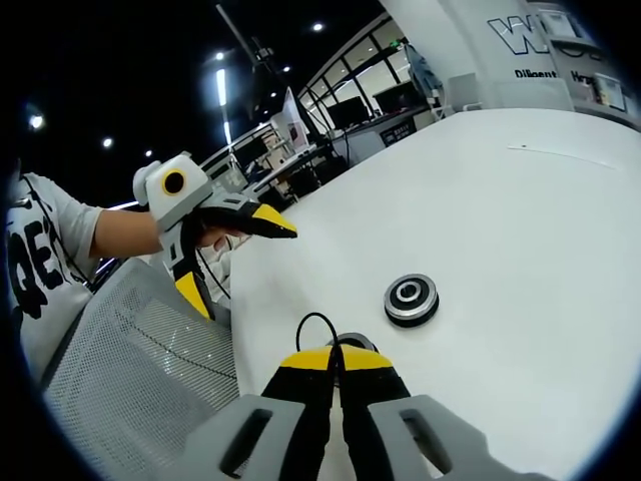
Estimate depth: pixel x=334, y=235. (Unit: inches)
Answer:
12.9 inches
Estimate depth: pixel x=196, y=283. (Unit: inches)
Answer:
6.1 inches
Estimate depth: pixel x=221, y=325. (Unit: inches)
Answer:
10.8 inches
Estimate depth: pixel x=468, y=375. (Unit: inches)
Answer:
3.6 inches
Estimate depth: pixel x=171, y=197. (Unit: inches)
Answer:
6.9 inches
